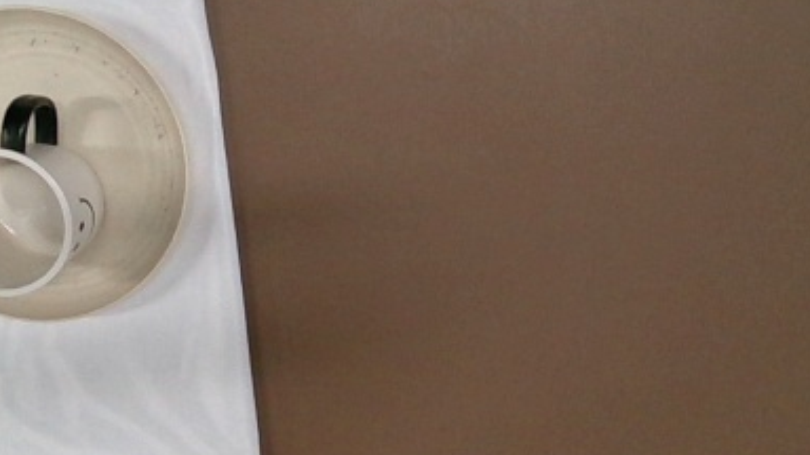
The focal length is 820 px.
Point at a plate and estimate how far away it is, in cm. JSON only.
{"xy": [1, 53], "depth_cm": 57.9}
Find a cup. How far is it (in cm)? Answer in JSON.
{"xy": [15, 209], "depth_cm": 60.4}
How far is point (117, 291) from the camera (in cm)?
60.7
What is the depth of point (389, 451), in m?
0.652
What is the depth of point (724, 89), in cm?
58.6
